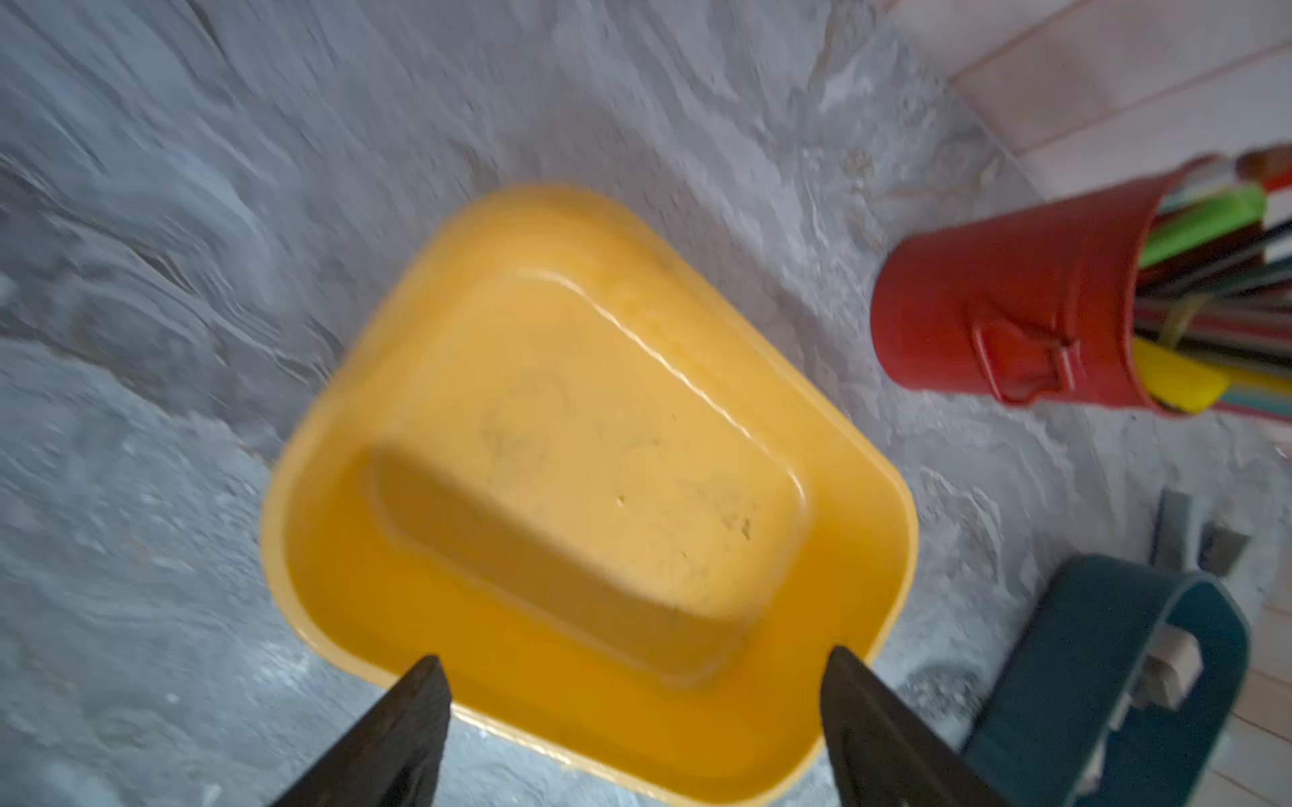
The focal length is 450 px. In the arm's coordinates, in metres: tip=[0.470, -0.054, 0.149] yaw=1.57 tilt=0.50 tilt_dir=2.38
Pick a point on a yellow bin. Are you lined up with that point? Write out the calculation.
Yellow bin: at (576, 500)
Spot straight below the gripper: (539, 494)
Offset right in the picture: about 0.018 m
Offset up in the picture: about -0.004 m
Picture right, in the arm's axes = (cos(yaw), sin(yaw)) = (cos(1.57), sin(1.57)) = (0.001, 1.000)
Picture up, in the arm's axes = (-sin(yaw), cos(yaw)) = (-1.000, 0.001)
Move = offset right * picture right + offset up * picture up = 0.018 * (0.001, 1.000) + (-0.004) * (-1.000, 0.001) = (0.004, 0.018) m
Goal = tip + move = (0.470, -0.054) + (0.004, 0.018) = (0.474, -0.036) m
Length of the move = sqrt(0.004^2 + 0.018^2) = 0.018 m
Lined up (within 0.02 m)? 0.018 < 0.02, so yes
